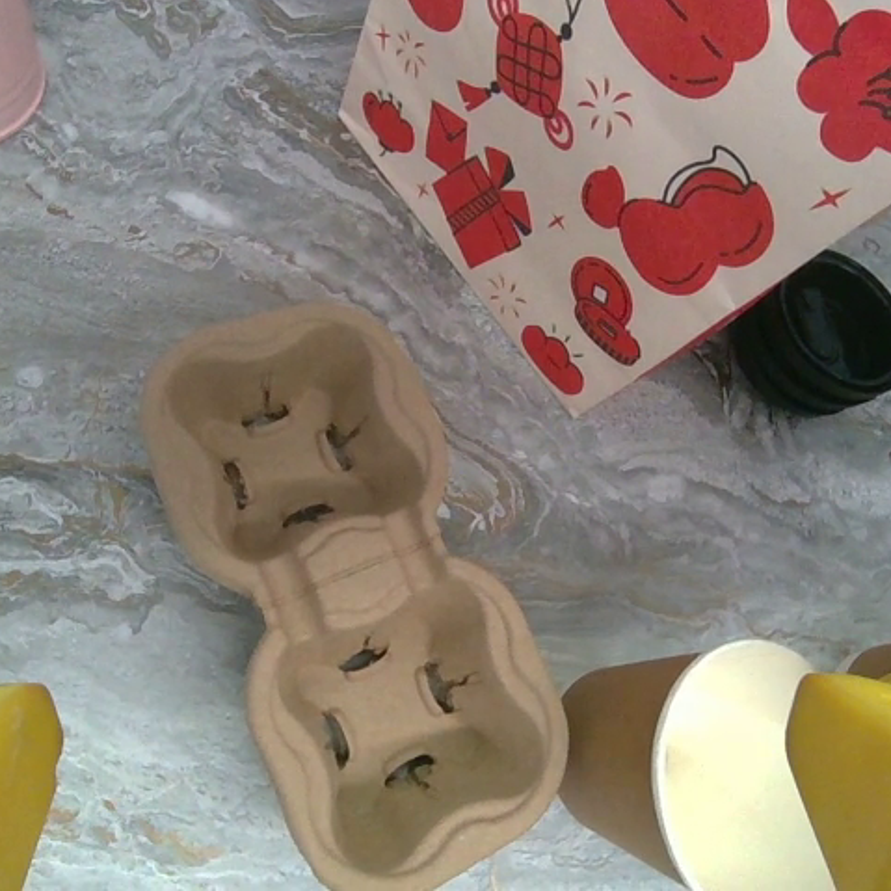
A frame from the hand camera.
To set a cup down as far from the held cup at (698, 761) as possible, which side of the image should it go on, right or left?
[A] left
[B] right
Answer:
[A]
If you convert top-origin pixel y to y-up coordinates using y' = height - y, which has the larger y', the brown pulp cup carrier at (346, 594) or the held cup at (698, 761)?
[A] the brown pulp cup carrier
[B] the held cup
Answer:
[A]
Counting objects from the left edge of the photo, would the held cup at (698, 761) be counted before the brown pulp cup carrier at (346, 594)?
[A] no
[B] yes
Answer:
[A]
